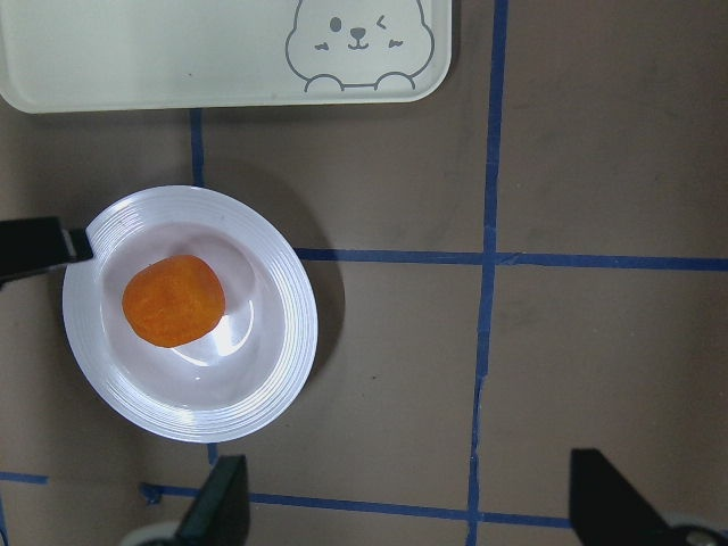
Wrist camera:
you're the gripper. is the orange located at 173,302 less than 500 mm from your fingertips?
yep

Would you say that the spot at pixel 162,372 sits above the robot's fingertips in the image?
Yep.

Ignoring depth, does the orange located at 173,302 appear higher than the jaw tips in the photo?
Yep.

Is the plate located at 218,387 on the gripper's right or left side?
Should be left.

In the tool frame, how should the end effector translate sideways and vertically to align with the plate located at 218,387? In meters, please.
Move the gripper 0.144 m left and 0.079 m down.

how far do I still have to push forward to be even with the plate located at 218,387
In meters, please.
Still 0.305 m.

